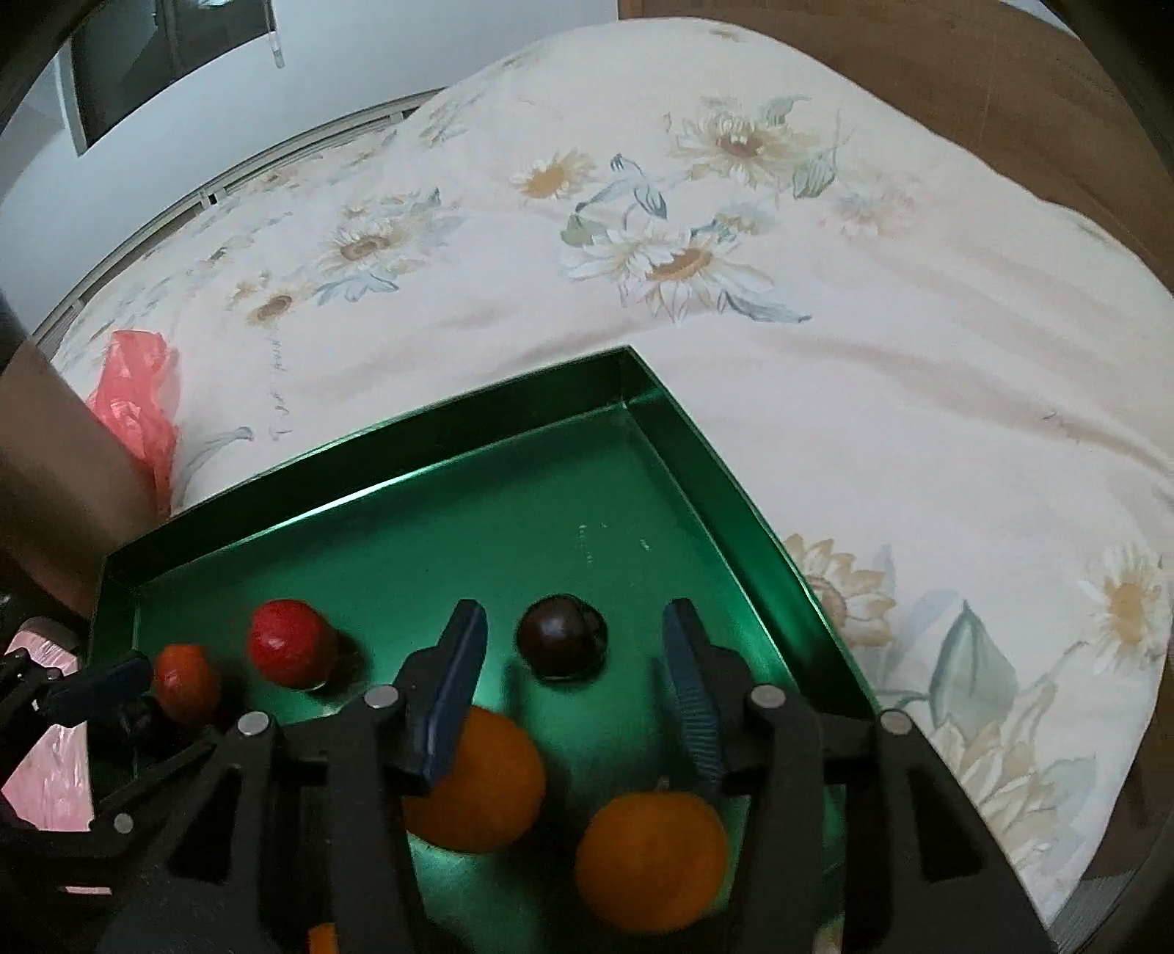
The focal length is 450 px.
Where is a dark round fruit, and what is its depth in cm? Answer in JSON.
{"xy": [563, 646], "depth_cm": 12.6}
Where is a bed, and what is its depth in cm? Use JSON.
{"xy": [954, 410], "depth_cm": 17.3}
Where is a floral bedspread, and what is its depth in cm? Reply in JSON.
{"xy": [734, 293], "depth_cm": 23.9}
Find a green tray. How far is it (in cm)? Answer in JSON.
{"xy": [469, 434], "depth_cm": 19.0}
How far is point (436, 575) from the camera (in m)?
0.162
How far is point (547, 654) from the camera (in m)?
0.126
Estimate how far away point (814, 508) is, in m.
0.159
